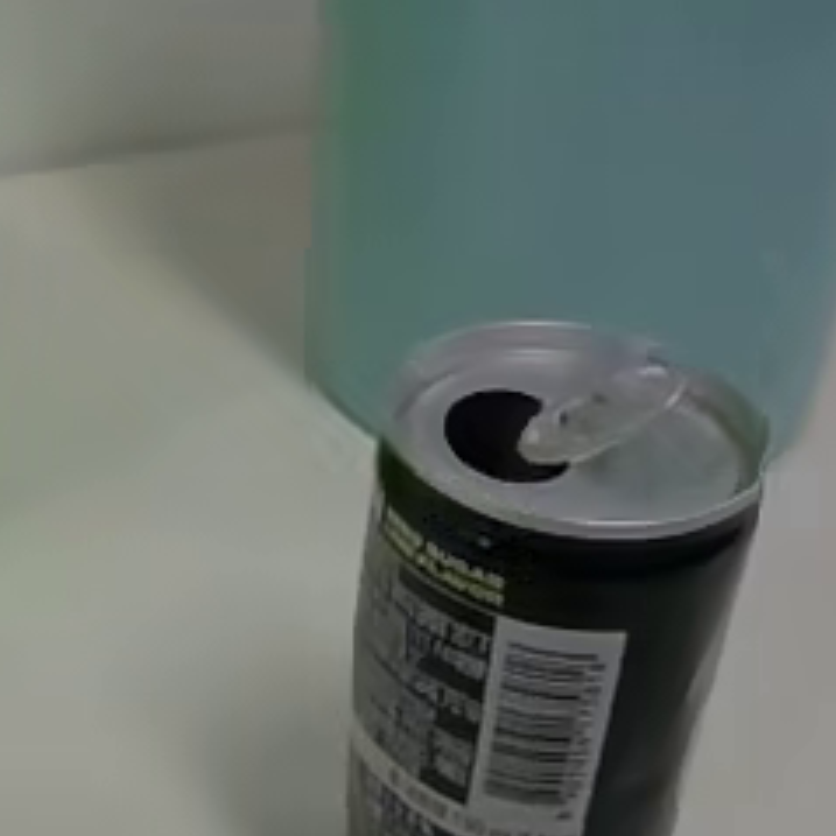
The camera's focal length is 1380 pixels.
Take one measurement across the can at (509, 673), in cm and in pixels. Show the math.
True size ≈ 4.9 cm
Endpoints: (358, 632), (695, 724)
Apparent size = √((695 − 358)² + (724 − 632)²) = 349 px
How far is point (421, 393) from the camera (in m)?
0.191
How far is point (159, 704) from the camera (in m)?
0.275
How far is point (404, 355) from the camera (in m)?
0.345
